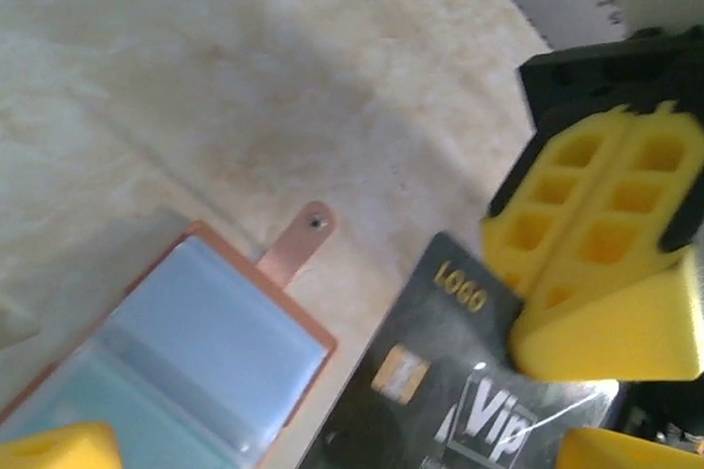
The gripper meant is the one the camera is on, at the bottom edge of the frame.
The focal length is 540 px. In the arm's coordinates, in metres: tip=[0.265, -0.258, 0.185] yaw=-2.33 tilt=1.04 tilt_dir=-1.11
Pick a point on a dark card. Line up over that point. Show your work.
Dark card: pixel (437, 439)
Going straight down, the gripper lands at: (333, 453)
Gap right in the picture ≈ 0.025 m
Gap up in the picture ≈ 0.004 m
Picture right, in the arm's axes = (cos(yaw), sin(yaw)) = (cos(-2.33), sin(-2.33)) = (-0.688, -0.725)
Picture up, in the arm's axes = (-sin(yaw), cos(yaw)) = (0.725, -0.688)
Move = gap right · picture right + gap up · picture up = 0.025 · (-0.688, -0.725) + 0.004 · (0.725, -0.688) = (-0.014, -0.021) m
Target = tip + move = (0.265, -0.258) + (-0.014, -0.021) = (0.251, -0.279) m
Distance to move = √((-0.014)² + (-0.021)²) = 0.025 m
Lined up to begin with (within 0.02 m)? 0.025 ≥ 0.02, so no
